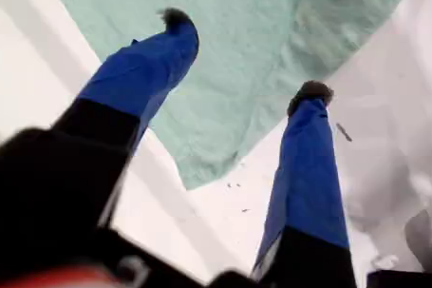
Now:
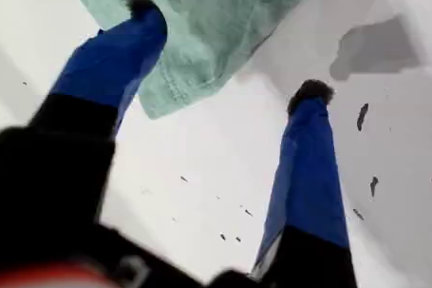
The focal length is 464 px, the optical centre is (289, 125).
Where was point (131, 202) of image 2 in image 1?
[163, 165]
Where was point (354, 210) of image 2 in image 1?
hidden
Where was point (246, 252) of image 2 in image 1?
[243, 190]
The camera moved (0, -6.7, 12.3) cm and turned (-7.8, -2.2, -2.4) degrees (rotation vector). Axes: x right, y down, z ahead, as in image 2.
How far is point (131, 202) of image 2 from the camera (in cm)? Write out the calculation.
Same point in image 1: (163, 165)
Lens distortion: small
With the camera's turn undone = (163, 165) rotated by (7.8, 2.2, 2.4) degrees = (182, 97)
Parallax in y = 97 − 202 = -105 px
Pixels from centre = 97 − 125 = -28 px
Depth = (focal length × move down − pixels from centre × move ahead) ÷ parallax = (464 × (-6.7) − (-28) × 12.3) ÷ (-105) = (-3108.8 − (-344.4)) ÷ (-105) = -2764.4 ÷ (-105) = 26.3 cm
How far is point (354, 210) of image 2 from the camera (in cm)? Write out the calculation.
Same point in image 1: hidden, so can't triangulate
Depth by eye ≈ 19.5 cm
